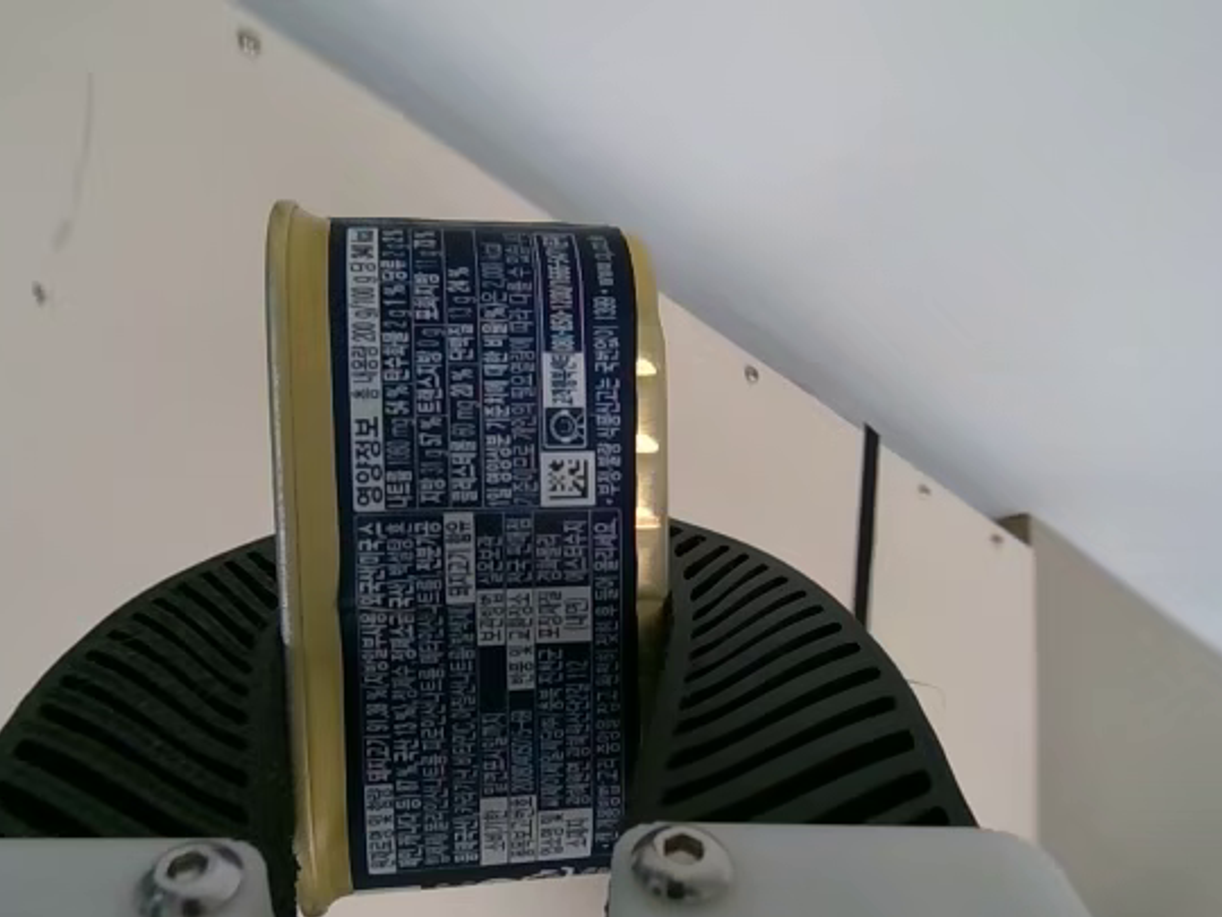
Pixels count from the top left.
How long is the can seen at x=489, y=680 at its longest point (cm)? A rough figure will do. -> About 8cm.
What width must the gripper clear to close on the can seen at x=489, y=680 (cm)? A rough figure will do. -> About 5cm.
